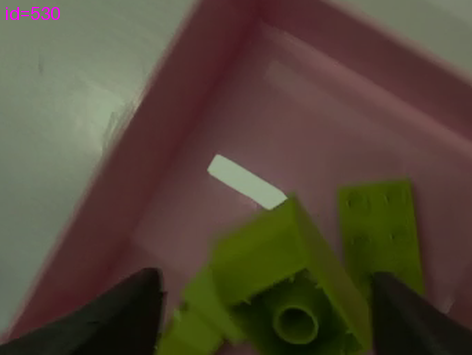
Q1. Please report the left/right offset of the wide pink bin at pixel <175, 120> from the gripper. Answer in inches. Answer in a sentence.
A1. Centering the tool tip on the wide pink bin at pixel <175, 120> calls for a sideways translation of 1.6 inches left.

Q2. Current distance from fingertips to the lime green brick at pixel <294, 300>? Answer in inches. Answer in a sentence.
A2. The separation between the fingertips and the lime green brick at pixel <294, 300> measures 0.8 inches.

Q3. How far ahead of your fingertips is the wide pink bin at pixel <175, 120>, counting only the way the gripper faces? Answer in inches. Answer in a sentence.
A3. To be level with the wide pink bin at pixel <175, 120>, the gripper must still advance 3.7 inches.

